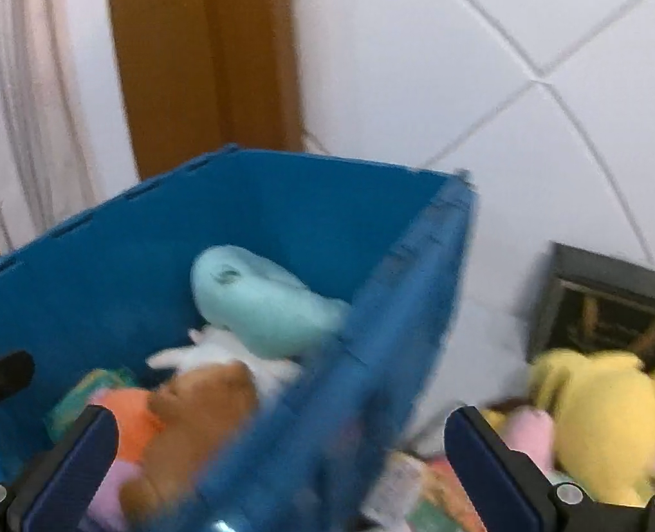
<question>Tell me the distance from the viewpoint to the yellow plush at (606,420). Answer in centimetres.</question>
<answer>Estimated at 30 cm.</answer>
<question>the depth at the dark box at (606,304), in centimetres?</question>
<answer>Maybe 49 cm.</answer>
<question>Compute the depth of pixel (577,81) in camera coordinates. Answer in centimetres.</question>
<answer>Close to 49 cm.</answer>
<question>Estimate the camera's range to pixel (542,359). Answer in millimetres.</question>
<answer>I'd estimate 451 mm.</answer>
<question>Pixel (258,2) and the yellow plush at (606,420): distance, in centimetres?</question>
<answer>I'd say 76 cm.</answer>
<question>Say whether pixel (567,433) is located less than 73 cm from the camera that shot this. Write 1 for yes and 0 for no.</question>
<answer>1</answer>
